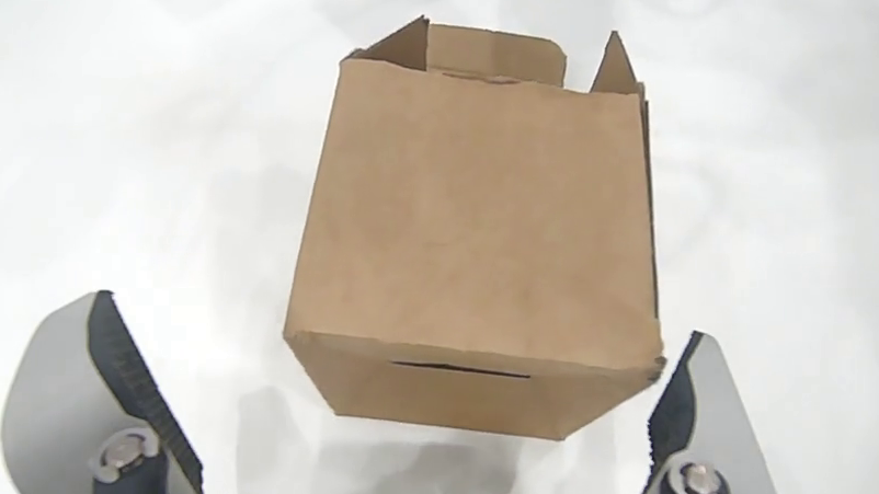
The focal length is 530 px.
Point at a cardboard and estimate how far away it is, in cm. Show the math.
Pixel: (478, 259)
Edge pixels: (308, 213), (653, 242)
Apparent size = √((653 − 308)² + (242 − 213)²) = 346 px
Physical size ≈ 7.9 cm
Depth = focal length × physical size / apparent size = 530 × 7.9 / 346 = 12.1 cm
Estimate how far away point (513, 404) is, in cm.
14.4
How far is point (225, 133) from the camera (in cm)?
23.0
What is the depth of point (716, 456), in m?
0.089
